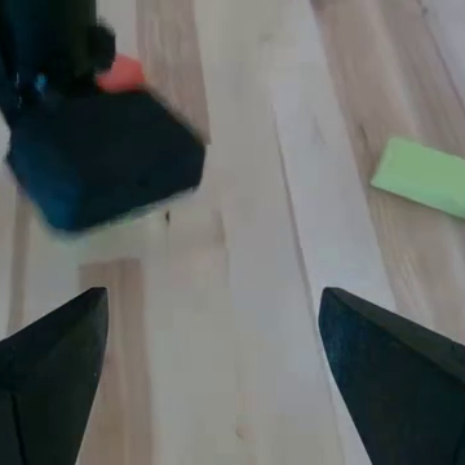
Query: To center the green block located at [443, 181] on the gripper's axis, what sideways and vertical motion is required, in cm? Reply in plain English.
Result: The sideways and vertical offset from the gripper's axis to the green block located at [443, 181] is 14 centimetres right and 0 centimetres up.
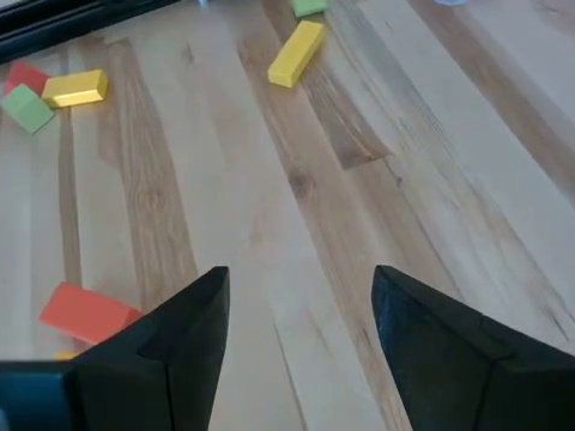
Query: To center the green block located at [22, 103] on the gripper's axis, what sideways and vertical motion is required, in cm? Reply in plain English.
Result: The sideways and vertical offset from the gripper's axis to the green block located at [22, 103] is 25 centimetres left and 3 centimetres up.
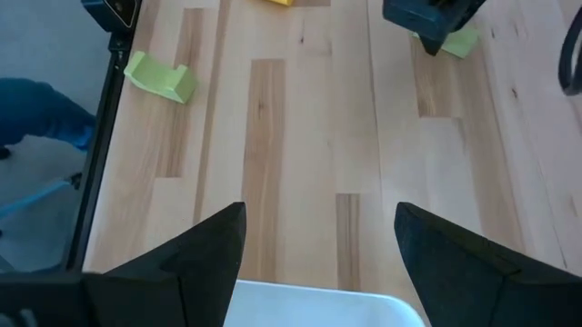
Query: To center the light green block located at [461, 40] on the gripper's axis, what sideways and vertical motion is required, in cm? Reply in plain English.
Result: The sideways and vertical offset from the gripper's axis to the light green block located at [461, 40] is 17 centimetres right and 7 centimetres up.
